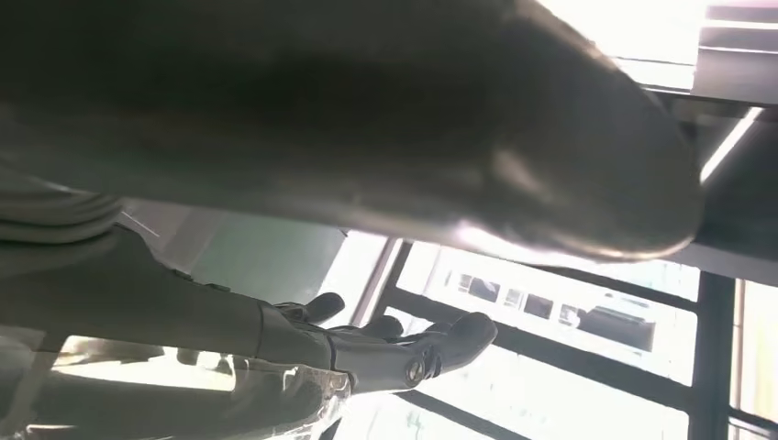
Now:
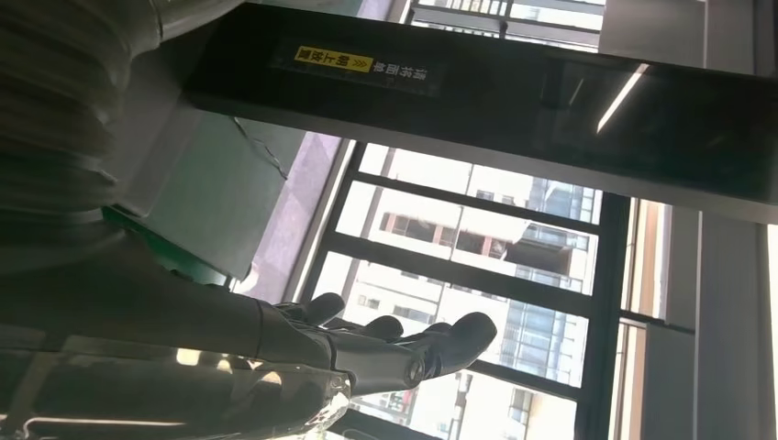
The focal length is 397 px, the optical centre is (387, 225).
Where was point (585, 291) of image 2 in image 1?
[680, 377]
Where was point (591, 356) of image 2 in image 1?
out of view
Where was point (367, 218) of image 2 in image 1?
[430, 275]
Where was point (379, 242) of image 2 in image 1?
[440, 301]
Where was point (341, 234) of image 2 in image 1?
[402, 290]
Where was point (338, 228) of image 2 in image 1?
[399, 284]
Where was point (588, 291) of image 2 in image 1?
[685, 380]
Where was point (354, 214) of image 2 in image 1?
[417, 271]
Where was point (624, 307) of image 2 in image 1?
[733, 404]
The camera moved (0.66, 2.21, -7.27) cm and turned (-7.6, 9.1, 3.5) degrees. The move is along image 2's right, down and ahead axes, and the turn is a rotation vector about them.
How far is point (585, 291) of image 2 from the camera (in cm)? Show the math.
Same point in image 1: (680, 377)
Lens distortion: small
With the camera's turn undone = (680, 377) rotated by (7.6, -9.1, -3.5) degrees = (590, 294)
Parallax in x = 590 - 585 = 5 px, too small to triangulate
Estimated depth ≈ 253.9 cm
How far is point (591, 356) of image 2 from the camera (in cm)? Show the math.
Same point in image 1: out of view, so can't triangulate
Estimated depth ≈ 239.1 cm
